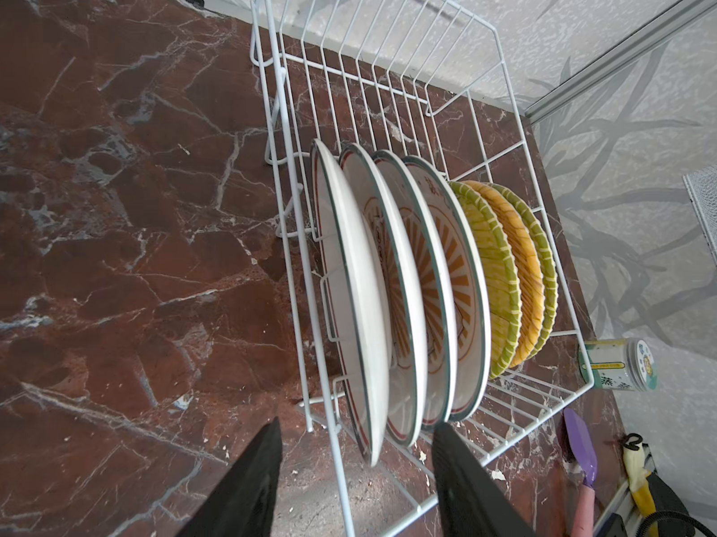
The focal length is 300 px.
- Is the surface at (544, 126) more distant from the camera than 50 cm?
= yes
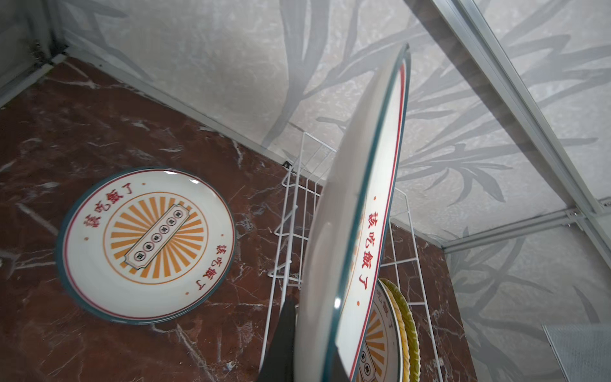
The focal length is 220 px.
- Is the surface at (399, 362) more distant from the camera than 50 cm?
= no
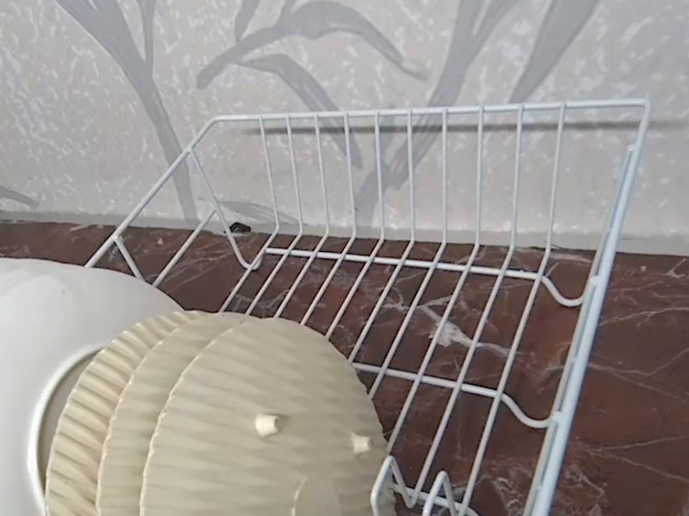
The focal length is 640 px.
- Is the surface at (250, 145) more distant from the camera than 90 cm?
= no
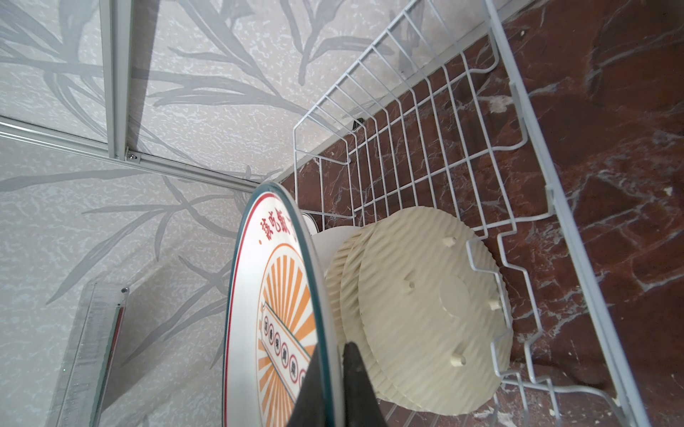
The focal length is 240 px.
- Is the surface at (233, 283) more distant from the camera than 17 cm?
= yes
